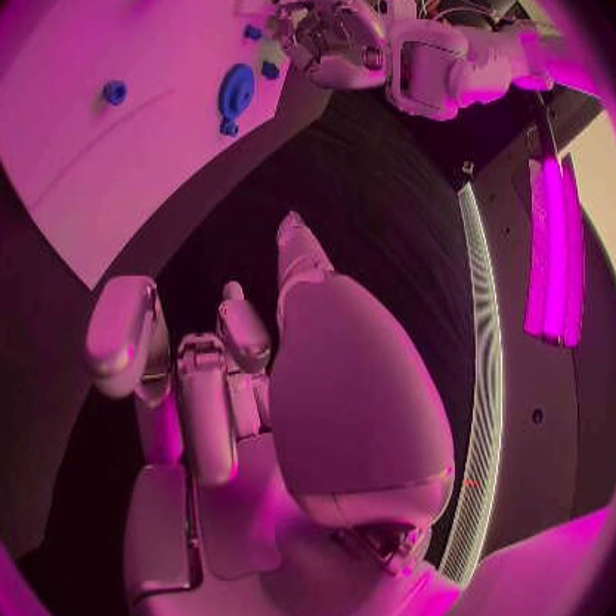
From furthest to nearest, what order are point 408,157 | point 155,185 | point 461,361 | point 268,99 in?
point 408,157, point 461,361, point 268,99, point 155,185

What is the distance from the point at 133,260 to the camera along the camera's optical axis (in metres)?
0.195

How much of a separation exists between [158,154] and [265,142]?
316 mm

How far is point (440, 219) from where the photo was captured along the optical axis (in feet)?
4.691

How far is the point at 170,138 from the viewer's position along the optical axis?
0.148 m

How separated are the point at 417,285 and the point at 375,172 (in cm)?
66.8

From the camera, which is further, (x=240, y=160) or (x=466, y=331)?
(x=466, y=331)

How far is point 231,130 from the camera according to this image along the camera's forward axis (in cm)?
22.0

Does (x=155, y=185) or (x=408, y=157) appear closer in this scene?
(x=155, y=185)

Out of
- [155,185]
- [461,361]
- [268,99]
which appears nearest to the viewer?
[155,185]

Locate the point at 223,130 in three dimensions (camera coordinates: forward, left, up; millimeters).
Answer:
(217, 112, 197)

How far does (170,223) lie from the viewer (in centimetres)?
24.5

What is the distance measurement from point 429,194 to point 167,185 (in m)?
1.918

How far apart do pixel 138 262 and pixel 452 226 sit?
83.89 inches

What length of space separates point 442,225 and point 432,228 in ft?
0.788

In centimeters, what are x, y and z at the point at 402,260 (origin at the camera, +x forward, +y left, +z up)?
(102.7, -52.4, 21.0)

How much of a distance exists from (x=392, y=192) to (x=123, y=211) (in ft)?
4.603

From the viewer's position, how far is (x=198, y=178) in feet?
0.826

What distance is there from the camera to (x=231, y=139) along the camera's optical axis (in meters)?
0.259

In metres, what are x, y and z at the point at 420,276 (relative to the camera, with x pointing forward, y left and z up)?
(1.059, -0.657, 0.146)

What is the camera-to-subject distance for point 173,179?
192 mm

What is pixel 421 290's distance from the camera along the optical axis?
103.3 centimetres

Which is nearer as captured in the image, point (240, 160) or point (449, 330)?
point (240, 160)
